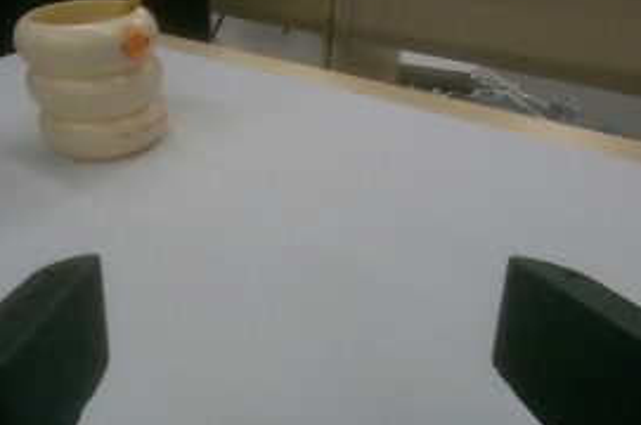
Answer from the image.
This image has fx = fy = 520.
Give your best guess for how wide the pot is. In cm, please. No need to be exact.
Answer:
10 cm
